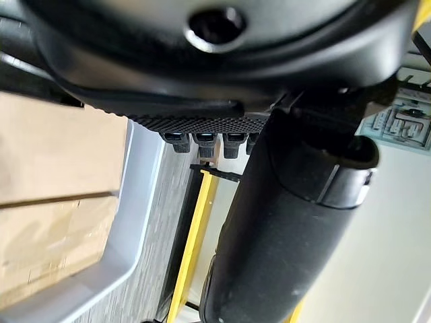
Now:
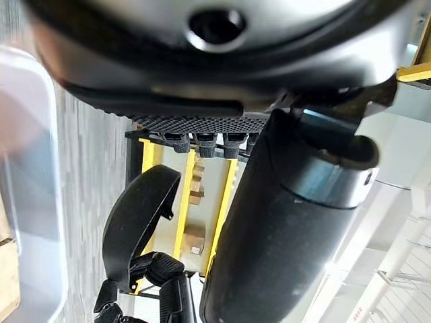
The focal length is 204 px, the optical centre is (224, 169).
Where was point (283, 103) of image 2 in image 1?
on the gripper
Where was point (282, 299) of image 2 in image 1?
on the gripper
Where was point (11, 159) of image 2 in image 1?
[135, 134]
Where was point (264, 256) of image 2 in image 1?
on the gripper
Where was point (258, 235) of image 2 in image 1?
on the gripper
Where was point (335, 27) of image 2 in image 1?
on the gripper
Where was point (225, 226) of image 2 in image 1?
on the gripper
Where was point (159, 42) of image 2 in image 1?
on the gripper
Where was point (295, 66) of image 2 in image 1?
on the gripper
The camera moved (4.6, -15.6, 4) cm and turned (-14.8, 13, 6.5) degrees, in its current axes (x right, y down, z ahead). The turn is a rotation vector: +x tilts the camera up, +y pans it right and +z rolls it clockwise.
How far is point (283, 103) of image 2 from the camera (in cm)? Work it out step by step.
Match in image 1: it moves with the camera, so can't triangulate
Estimated depth ≈ 5.4 cm
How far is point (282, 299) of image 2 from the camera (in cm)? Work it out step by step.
Match in image 1: it moves with the camera, so can't triangulate
Estimated depth ≈ 6.8 cm
